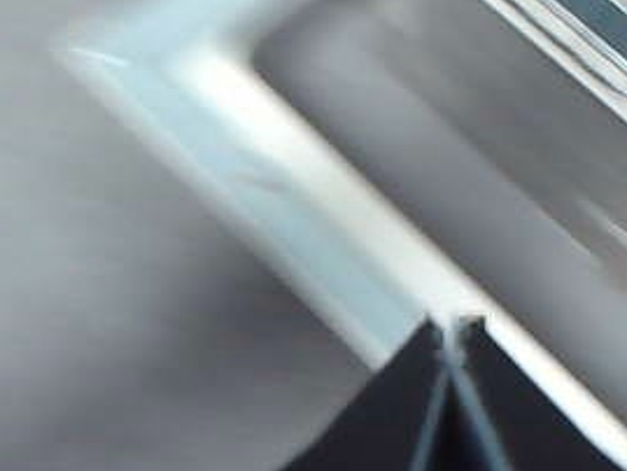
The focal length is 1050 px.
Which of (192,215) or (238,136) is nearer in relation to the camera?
(238,136)

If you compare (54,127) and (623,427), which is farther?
(54,127)

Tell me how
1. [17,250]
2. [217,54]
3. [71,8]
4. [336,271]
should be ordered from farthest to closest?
[71,8]
[17,250]
[217,54]
[336,271]

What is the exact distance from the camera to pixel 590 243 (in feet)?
1.270

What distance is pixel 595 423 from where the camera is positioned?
336 mm

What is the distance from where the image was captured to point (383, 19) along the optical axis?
16.58 inches

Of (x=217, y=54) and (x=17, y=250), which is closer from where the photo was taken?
(x=217, y=54)

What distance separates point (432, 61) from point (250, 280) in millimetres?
112

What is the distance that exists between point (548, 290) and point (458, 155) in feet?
0.206

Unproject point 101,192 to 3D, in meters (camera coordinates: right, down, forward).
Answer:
(-0.078, -0.017, 0.407)

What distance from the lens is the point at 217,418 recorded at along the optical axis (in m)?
0.378

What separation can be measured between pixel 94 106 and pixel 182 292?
0.084 m

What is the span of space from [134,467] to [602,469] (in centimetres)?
30.1

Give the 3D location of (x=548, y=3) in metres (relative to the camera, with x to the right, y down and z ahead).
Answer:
(0.086, -0.086, 0.376)

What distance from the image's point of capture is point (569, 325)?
1.242ft

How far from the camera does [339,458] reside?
3.74 inches

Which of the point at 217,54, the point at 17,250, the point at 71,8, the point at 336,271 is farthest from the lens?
the point at 71,8

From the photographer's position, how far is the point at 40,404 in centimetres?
38.3

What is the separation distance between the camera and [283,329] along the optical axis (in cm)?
38.6

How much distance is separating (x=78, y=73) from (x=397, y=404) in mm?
341

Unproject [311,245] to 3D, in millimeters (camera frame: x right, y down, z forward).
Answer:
(-1, 3, 350)

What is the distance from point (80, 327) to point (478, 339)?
28.8 centimetres

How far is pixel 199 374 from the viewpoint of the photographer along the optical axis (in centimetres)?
38.3
